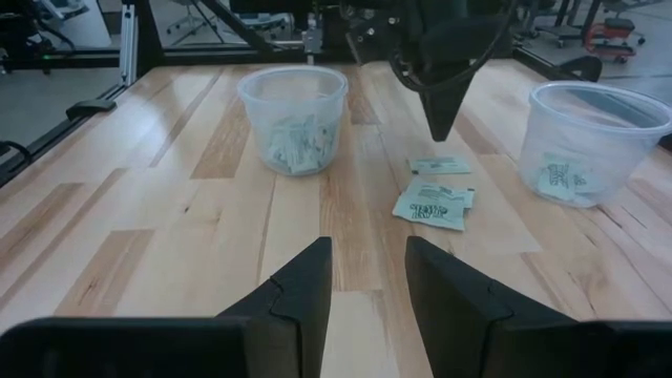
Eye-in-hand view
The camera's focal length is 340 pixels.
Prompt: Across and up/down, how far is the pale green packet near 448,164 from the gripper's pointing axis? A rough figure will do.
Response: right by 11cm and down by 5cm

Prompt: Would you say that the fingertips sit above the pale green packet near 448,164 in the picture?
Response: no

